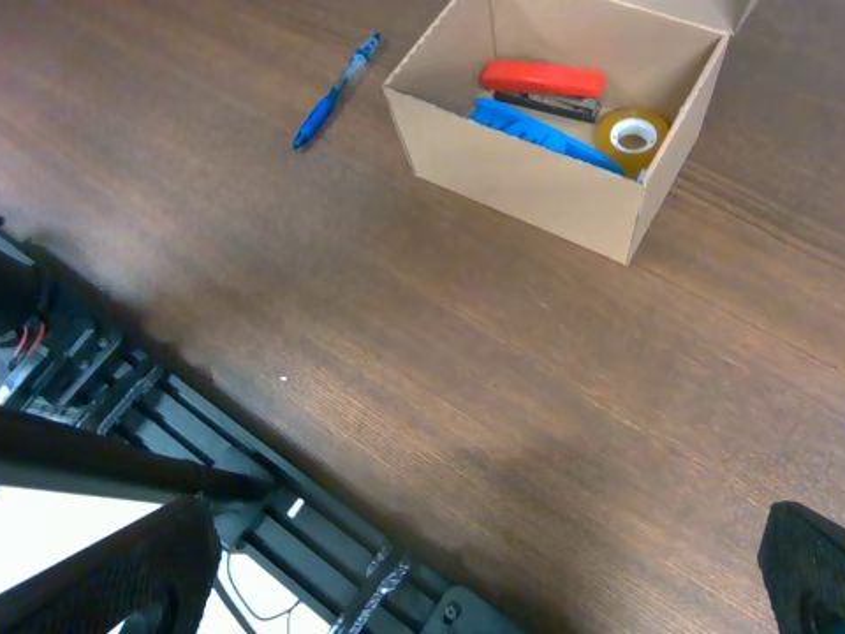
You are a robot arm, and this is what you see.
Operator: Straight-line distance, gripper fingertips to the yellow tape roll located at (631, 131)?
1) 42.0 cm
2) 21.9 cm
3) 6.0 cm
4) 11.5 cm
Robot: 1
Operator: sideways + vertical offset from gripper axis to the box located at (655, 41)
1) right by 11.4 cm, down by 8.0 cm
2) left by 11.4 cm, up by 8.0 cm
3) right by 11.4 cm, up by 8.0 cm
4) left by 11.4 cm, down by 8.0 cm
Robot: 3
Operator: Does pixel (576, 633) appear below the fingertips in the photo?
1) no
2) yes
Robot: 2
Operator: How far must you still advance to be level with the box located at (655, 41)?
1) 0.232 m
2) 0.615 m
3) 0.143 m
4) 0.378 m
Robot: 4
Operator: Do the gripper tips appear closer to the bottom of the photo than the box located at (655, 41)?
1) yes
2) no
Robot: 1
